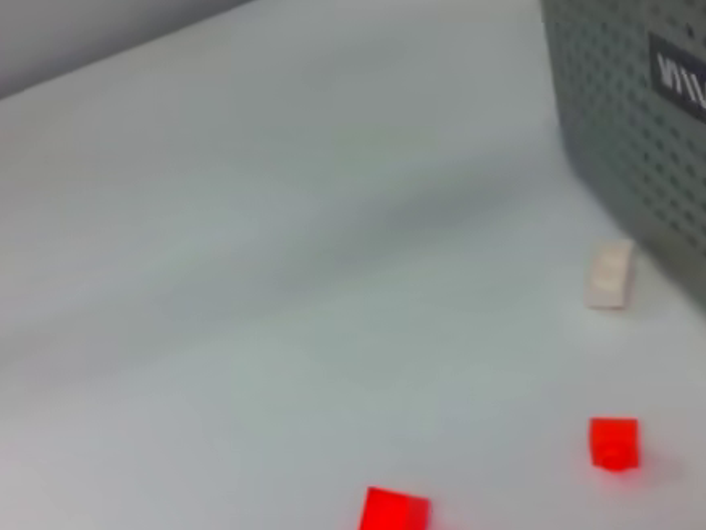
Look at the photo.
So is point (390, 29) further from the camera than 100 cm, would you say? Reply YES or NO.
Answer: NO
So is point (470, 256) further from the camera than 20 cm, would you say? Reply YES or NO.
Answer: YES
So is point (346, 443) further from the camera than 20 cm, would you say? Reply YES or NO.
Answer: YES
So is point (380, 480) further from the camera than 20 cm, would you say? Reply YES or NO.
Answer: YES
